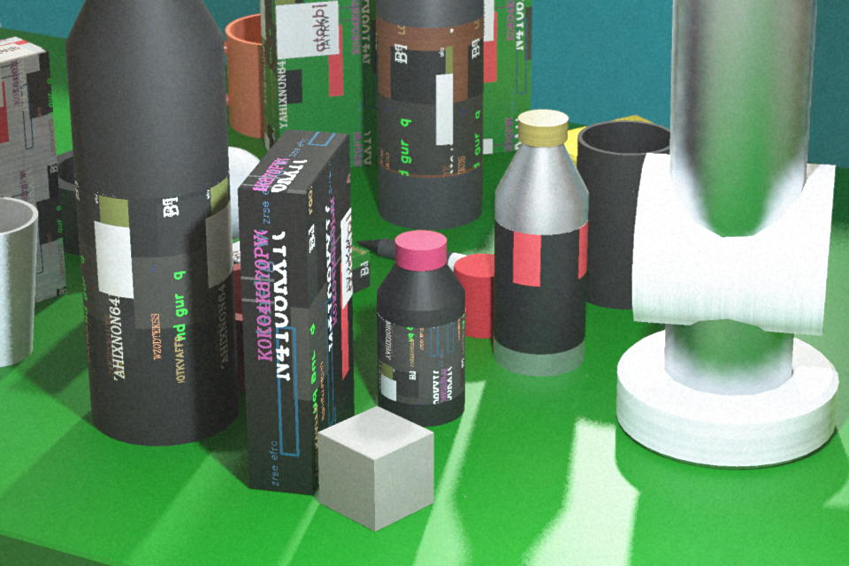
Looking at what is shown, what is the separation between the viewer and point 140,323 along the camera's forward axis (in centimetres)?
128.9

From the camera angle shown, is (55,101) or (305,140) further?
(55,101)

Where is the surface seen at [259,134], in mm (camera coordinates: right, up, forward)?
(-130, 117, 1792)

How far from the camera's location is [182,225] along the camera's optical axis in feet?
4.165

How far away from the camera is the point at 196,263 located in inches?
50.53

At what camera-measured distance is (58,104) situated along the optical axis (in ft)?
6.126

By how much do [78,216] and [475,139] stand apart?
397 mm

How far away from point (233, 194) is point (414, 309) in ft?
0.944

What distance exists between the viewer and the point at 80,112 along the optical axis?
49.38 inches

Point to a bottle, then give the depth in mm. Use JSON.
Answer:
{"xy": [540, 253], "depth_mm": 1369}

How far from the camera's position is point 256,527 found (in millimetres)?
1234

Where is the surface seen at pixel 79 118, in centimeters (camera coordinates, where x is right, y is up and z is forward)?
(-19.1, 9.1, 125.8)

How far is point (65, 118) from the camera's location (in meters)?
1.838

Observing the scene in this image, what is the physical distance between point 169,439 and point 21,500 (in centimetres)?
9.9

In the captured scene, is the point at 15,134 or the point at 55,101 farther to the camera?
the point at 55,101

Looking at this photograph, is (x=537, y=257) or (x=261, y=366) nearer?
(x=261, y=366)

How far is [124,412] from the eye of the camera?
4.319ft

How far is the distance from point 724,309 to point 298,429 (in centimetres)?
24.7
